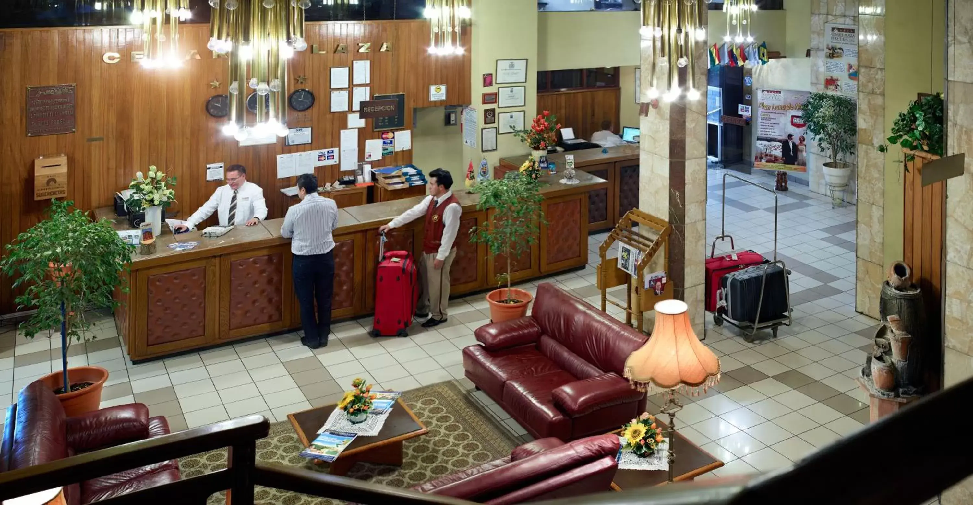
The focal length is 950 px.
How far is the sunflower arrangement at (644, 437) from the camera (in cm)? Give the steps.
Edge pixels: (624, 448), (659, 427)
Real span ~ 25.5 cm
Apparent span = sqrt((659 - 624)**2 + (448 - 427)**2) = 41 px
Distance = focal length * real span / apparent span = 950 * 25.5 / 41 = 590.9 cm
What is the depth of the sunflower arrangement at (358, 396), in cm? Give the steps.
Edge pixels: (365, 379), (344, 411)
Real span ~ 26.8 cm
Apparent span = sqrt((365 - 344)**2 + (411 - 379)**2) = 38 px
Distance = focal length * real span / apparent span = 950 * 26.8 / 38 = 670.0 cm
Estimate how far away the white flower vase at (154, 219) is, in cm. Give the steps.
Edge pixels: (153, 206), (153, 236)
Real span ~ 28.5 cm
Apparent span = 236 - 206 = 30 px
Distance = focal length * real span / apparent span = 950 * 28.5 / 30 = 902.5 cm
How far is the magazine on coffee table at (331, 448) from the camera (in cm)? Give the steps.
Edge pixels: (300, 455), (356, 435)
Real span ~ 39.9 cm
Apparent span = sqrt((356 - 300)**2 + (455 - 435)**2) = 59 px
Distance = focal length * real span / apparent span = 950 * 39.9 / 59 = 642.5 cm
